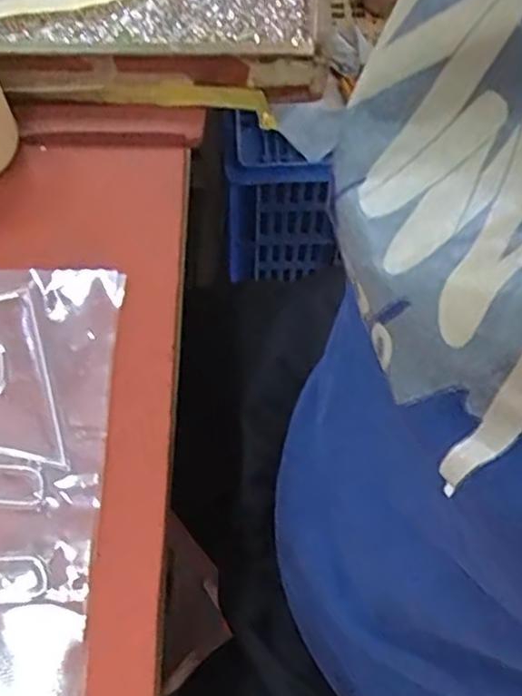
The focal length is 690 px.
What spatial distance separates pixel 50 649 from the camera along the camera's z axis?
0.32m

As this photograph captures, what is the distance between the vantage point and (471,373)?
0.596 feet

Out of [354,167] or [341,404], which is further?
[341,404]

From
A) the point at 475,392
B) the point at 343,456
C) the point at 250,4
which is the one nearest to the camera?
the point at 475,392

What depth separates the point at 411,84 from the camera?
205 millimetres

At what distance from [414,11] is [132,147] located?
333 mm

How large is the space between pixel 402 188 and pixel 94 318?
0.25 m

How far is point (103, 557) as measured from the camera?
34.4cm

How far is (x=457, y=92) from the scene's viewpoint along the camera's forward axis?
200mm

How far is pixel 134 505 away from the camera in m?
0.36

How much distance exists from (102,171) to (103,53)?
78mm

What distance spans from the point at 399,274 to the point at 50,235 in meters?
0.37

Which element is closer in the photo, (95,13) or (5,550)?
(5,550)

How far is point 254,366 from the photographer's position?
511 mm

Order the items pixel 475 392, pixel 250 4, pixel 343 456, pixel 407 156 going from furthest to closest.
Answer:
pixel 250 4 → pixel 343 456 → pixel 407 156 → pixel 475 392

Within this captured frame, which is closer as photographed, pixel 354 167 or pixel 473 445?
pixel 473 445

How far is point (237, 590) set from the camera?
439 mm

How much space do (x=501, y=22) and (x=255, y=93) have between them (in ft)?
1.12

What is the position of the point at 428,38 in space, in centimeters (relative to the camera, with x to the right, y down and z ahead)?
(4.5, -8.3, 19.7)

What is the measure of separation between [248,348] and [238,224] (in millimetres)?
467

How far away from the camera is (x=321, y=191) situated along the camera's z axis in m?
0.95

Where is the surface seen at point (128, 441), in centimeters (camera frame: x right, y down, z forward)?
(-7.3, 5.2, 37.3)

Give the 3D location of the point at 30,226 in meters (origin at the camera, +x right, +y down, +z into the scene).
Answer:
(-0.167, -0.087, 0.496)
